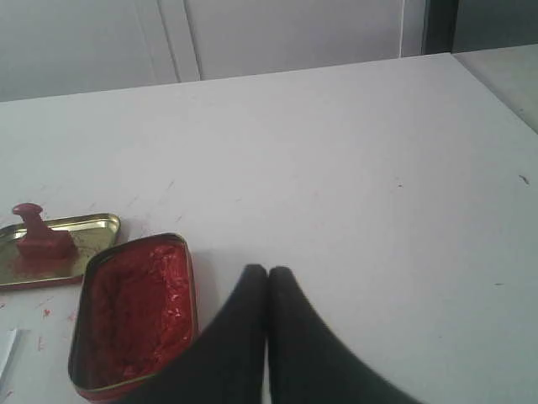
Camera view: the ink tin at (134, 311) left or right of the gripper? left
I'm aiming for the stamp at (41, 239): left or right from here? left
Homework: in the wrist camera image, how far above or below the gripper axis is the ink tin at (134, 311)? down 13.4 centimetres
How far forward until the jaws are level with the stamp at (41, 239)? 25.6 centimetres
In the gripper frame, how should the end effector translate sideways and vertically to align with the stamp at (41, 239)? left 21.3 centimetres and down 11.8 centimetres
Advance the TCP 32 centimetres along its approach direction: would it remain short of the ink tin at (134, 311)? no
